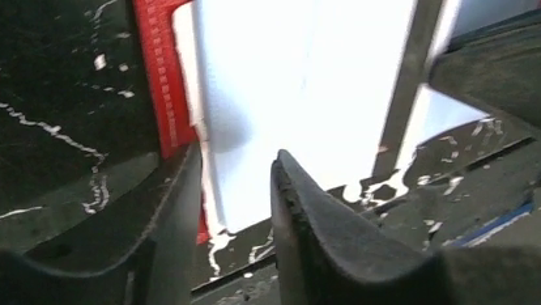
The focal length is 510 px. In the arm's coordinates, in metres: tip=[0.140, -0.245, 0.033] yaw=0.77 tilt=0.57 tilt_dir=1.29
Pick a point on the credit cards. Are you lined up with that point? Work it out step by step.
Credit cards: at (303, 76)
Spot straight below the gripper: (219, 139)
Gap right in the picture ≈ 0.029 m
Gap up in the picture ≈ 0.015 m
Picture right, in the arm's axes = (cos(yaw), sin(yaw)) = (cos(0.77), sin(0.77)) = (0.718, 0.696)
Picture up, in the arm's axes = (-sin(yaw), cos(yaw)) = (-0.696, 0.718)
Move = gap right × picture right + gap up × picture up = 0.029 × (0.718, 0.696) + 0.015 × (-0.696, 0.718) = (0.010, 0.031) m
Target = tip + move = (0.140, -0.245) + (0.010, 0.031) = (0.150, -0.214) m
Distance to move = √(0.010² + 0.031²) = 0.033 m
Lined up (within 0.02 m)? 0.033 ≥ 0.02, so no
